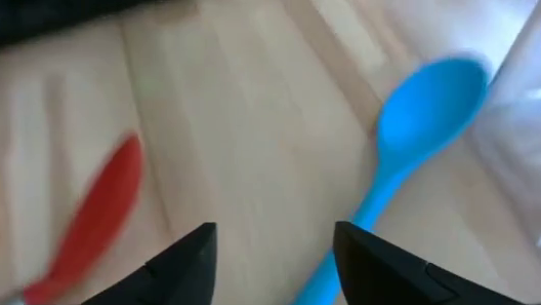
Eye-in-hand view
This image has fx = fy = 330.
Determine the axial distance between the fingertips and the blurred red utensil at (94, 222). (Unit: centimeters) 7.1
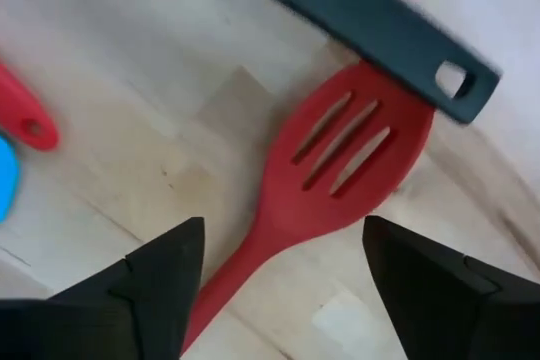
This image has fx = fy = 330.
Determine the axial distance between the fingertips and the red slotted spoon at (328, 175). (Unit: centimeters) 4.1
